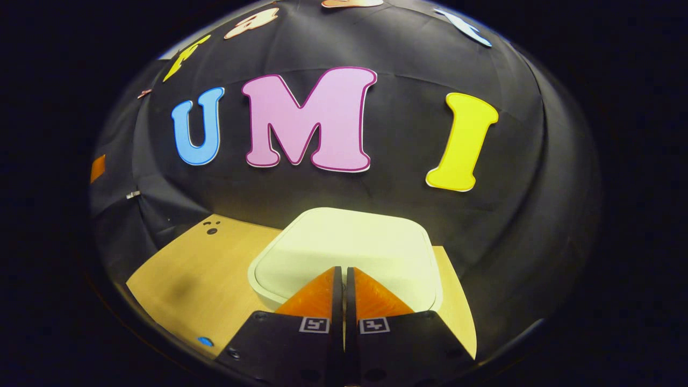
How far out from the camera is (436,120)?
31.2 cm

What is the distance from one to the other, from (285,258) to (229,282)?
0.410 metres

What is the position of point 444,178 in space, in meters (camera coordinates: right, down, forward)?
(0.264, -0.060, 0.393)

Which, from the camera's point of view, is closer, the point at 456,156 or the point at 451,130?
the point at 451,130

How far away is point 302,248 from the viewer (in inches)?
7.96

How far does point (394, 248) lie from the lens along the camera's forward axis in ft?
0.695

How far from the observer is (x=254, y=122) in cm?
37.0

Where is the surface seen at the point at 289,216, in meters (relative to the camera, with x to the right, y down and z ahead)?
(-0.191, 0.070, 0.585)

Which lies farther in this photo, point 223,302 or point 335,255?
point 223,302

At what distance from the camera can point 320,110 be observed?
1.125ft

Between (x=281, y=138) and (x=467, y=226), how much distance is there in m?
0.660

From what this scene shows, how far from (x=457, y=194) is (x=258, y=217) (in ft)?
2.334

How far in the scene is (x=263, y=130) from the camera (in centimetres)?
38.2

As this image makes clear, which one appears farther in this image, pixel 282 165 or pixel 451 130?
pixel 282 165

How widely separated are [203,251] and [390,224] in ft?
2.264

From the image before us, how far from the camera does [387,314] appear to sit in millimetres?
74

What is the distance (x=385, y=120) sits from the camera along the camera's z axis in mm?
339

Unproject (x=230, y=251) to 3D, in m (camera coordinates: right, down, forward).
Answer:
(-0.427, 0.223, 0.515)

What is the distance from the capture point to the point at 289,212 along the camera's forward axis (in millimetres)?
568

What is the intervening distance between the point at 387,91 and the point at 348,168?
0.235 m

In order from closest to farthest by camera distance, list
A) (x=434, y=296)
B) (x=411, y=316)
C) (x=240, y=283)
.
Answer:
(x=411, y=316), (x=434, y=296), (x=240, y=283)

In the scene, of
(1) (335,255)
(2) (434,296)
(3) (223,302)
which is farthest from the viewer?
(3) (223,302)

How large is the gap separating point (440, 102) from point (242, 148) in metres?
0.538
